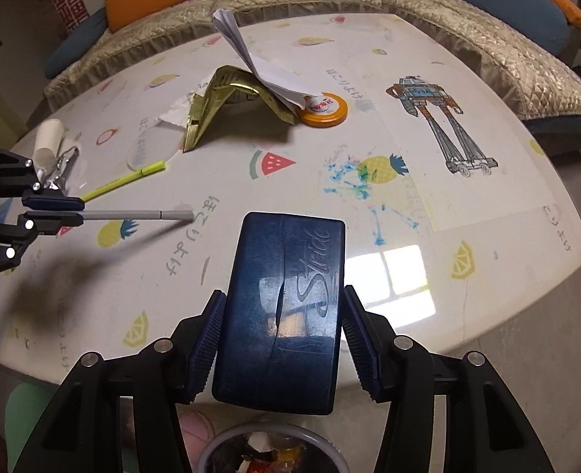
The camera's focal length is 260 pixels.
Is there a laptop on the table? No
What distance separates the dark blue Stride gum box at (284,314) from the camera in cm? 10.4
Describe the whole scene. A gripper holds a dark blue pack near the edge of a white table decorated with fruit pictures and writing. On the table are crumpled paper and gold wrapping, a round orange item, a yellow-green stick and a drawing of a robot. Part of a second gripper reaches in from the left, and padded seating runs along the far side.
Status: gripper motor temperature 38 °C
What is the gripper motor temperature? 38 °C
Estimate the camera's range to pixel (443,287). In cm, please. 18.3
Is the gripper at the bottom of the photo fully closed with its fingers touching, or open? Open, around an object
